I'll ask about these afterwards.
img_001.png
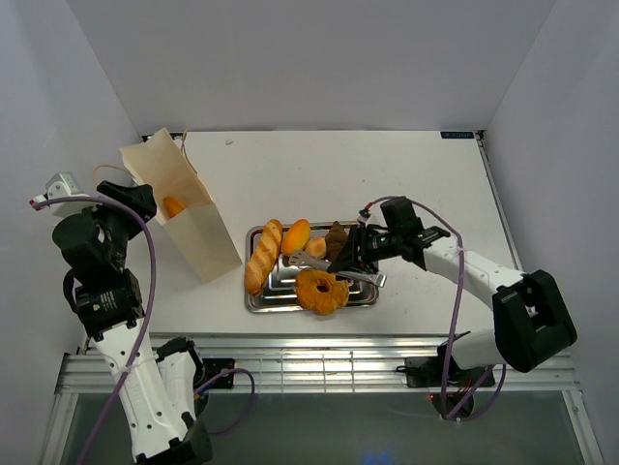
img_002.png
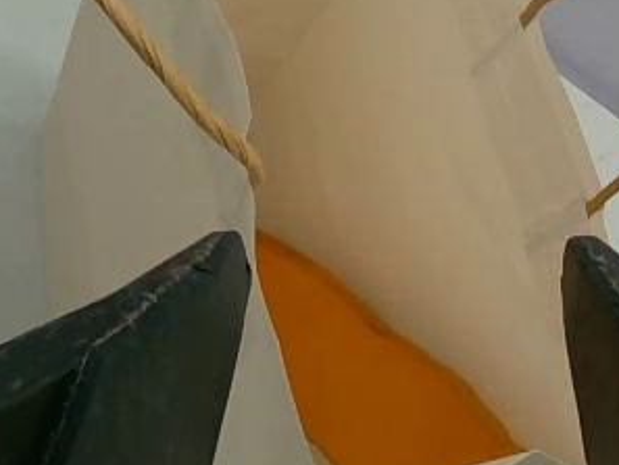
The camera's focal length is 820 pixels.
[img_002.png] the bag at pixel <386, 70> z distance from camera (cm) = 37.0
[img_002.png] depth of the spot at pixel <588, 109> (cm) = 78.0
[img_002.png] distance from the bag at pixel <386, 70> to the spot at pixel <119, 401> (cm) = 29.2
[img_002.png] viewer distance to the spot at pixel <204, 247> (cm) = 14.1
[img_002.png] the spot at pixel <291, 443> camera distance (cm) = 20.0
